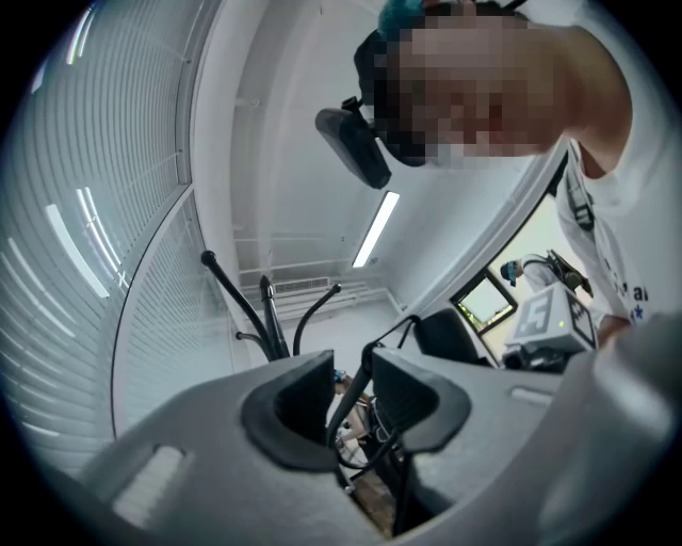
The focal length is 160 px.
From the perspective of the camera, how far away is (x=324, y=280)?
2892mm

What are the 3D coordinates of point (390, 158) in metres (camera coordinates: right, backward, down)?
(0.635, -1.945, -1.580)

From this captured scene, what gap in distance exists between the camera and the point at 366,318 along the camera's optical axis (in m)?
3.26

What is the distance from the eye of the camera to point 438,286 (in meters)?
2.26

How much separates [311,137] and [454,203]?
7.154 ft

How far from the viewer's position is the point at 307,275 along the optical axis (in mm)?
2981

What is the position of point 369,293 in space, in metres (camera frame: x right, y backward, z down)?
(0.506, -3.337, 0.482)

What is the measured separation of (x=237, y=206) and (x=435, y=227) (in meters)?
2.95

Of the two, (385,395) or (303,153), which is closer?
(385,395)

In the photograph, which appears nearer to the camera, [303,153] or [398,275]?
[303,153]

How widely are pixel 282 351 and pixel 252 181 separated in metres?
1.99

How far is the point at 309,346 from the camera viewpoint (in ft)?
8.18

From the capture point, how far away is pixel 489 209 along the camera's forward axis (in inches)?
64.50

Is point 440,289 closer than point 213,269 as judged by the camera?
No

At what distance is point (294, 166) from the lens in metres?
1.69

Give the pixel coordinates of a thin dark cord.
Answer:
[355, 389]

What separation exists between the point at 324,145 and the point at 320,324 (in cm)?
277.2

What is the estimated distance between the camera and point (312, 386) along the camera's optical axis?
0.08 metres
